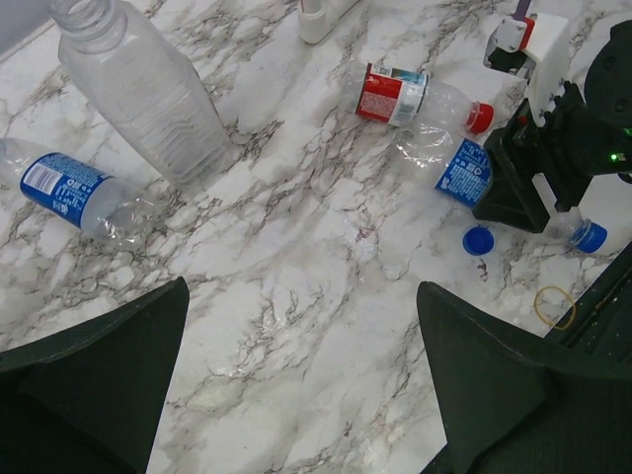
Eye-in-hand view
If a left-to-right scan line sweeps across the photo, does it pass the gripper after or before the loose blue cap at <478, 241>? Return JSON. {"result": "before"}
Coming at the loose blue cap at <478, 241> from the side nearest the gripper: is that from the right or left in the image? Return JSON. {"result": "left"}
